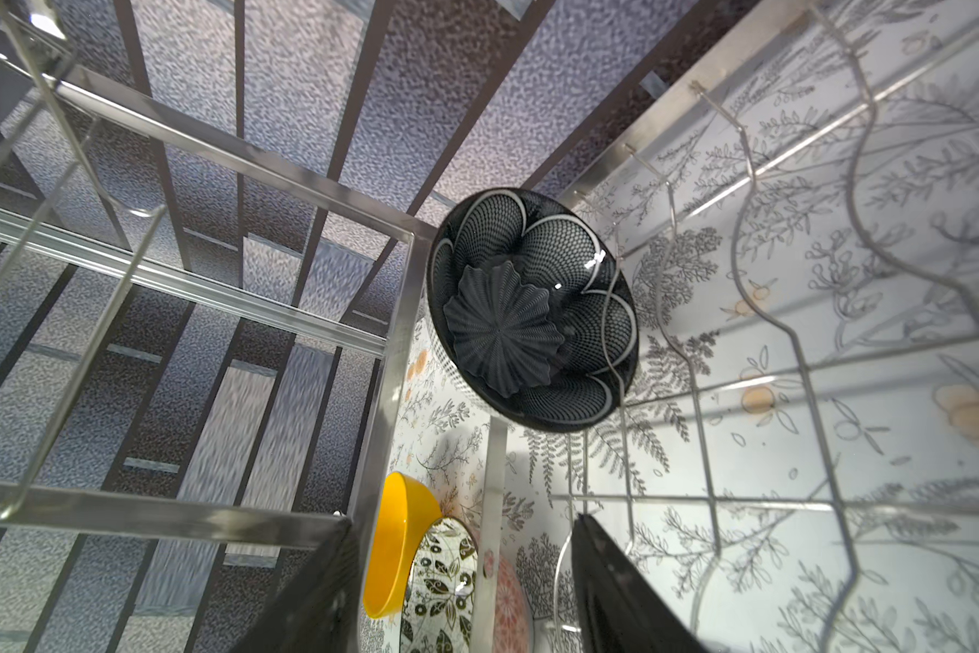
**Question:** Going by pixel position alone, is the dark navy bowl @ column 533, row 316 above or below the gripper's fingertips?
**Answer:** In the photo, the dark navy bowl @ column 533, row 316 is above the gripper's fingertips.

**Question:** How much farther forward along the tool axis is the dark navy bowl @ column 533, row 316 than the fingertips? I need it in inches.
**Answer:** Something like 5.2 in.

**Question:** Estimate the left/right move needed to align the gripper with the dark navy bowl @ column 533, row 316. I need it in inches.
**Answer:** 1.6 in right.

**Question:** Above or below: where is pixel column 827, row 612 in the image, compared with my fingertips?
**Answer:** Pixel column 827, row 612 appears below the fingertips in the image.

